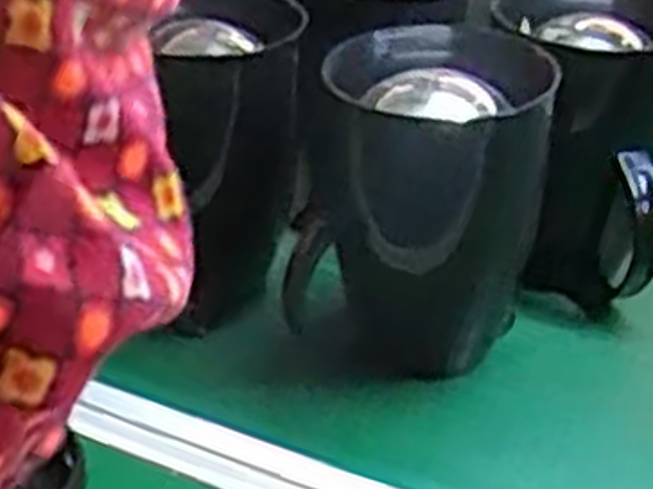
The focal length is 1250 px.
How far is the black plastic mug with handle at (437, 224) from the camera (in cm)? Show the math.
Opposite edges: (460, 25), (397, 372)
Physical span ≈ 21.4 cm
Apparent span = √((460 - 397)² + (372 - 25)²) = 353 px
Depth = focal length × physical span / apparent span = 1250 × 21.4 / 353 = 75.8 cm
